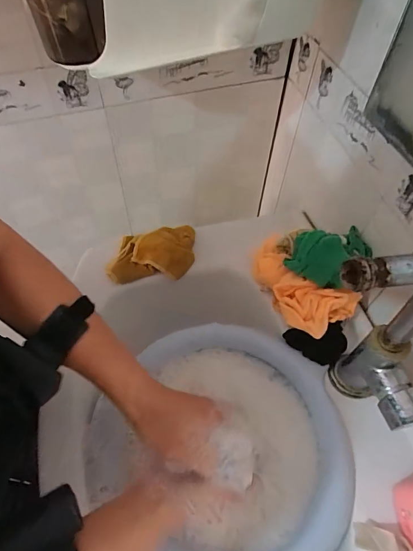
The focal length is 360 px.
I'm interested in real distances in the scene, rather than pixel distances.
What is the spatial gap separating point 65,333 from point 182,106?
44.3 centimetres

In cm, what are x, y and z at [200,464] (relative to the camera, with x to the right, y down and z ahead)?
(-0.8, 16.6, 31.6)

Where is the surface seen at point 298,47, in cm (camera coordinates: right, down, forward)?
(13.0, -33.4, 54.6)

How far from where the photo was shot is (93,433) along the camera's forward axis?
44.2 centimetres

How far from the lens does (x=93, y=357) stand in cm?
34.3

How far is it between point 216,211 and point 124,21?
1.525 ft

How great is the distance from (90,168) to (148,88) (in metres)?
0.172

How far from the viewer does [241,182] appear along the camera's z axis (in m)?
0.750

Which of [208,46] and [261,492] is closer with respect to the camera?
[208,46]

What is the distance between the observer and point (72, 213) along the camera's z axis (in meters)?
0.702

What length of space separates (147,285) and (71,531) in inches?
13.41

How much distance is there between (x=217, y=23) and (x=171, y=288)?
341 millimetres

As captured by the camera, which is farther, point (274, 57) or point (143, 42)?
point (274, 57)

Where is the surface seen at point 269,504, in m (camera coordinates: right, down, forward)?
(0.068, 0.258, 0.416)

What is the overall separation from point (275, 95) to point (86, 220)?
1.383 ft

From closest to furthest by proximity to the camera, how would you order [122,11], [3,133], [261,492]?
[122,11] → [261,492] → [3,133]

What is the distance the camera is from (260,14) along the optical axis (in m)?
0.360

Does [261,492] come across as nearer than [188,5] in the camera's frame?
No

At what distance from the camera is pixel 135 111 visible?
23.02 inches

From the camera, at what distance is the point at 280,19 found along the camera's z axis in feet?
1.194

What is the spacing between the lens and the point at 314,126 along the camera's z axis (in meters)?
0.553

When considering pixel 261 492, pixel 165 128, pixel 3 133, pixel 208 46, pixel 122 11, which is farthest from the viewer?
pixel 165 128

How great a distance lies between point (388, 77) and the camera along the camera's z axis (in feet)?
1.316
